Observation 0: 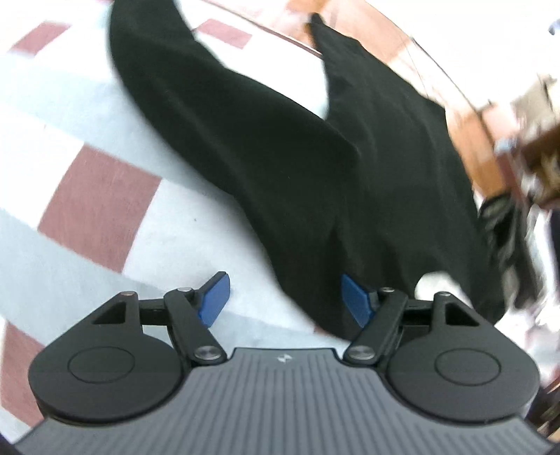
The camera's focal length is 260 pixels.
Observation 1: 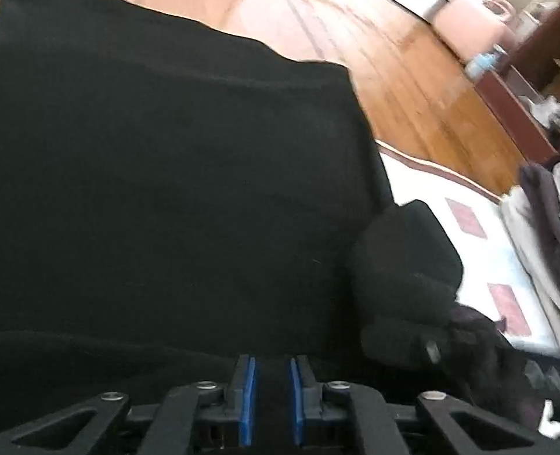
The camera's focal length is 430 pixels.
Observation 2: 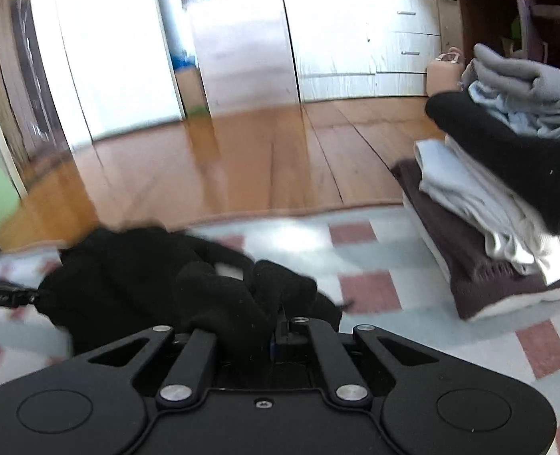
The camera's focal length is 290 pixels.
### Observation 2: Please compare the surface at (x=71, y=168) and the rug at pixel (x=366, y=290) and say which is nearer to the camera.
rug at pixel (x=366, y=290)

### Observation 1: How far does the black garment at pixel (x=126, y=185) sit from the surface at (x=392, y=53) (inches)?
29.0

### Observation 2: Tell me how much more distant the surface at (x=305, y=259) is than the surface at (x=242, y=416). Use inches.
14.4

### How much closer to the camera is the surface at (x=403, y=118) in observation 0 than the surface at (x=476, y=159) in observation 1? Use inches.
12.5

